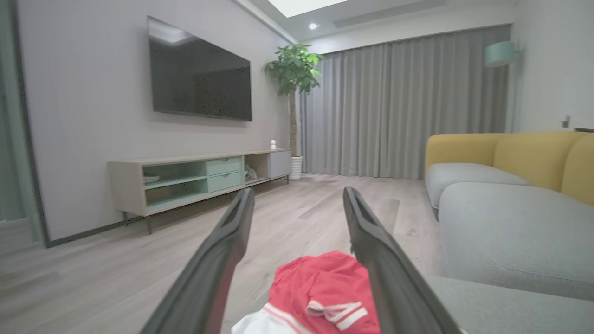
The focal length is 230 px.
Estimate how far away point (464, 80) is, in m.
3.027
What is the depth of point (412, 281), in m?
0.062
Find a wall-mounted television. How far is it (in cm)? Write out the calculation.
Position in the image: (199, 84)
Opposite edges: (194, 115), (202, 39)
Span in pixels = √((202 − 194)² + (115 − 39)²) = 76 px
Actual span ≈ 72.9 cm
Depth = focal length × actual span / span in pixels = 230 × 72.9 / 76 = 220.6 cm
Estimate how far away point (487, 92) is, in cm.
293.3
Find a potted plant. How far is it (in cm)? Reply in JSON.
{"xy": [293, 70], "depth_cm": 315.0}
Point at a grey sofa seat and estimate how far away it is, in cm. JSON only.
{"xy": [510, 305], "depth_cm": 33.1}
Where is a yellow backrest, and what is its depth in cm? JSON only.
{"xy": [510, 153], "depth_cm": 187.6}
